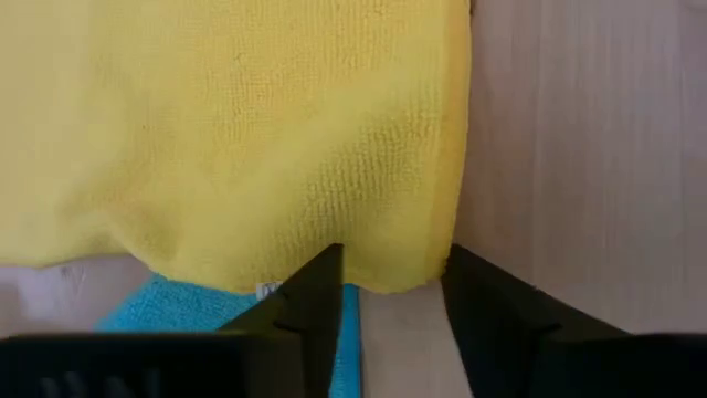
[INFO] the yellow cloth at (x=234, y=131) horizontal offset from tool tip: left by 0.05 m
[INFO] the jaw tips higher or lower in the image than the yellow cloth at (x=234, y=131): lower
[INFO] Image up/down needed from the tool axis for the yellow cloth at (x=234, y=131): up
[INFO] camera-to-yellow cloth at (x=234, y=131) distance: 0.12 m
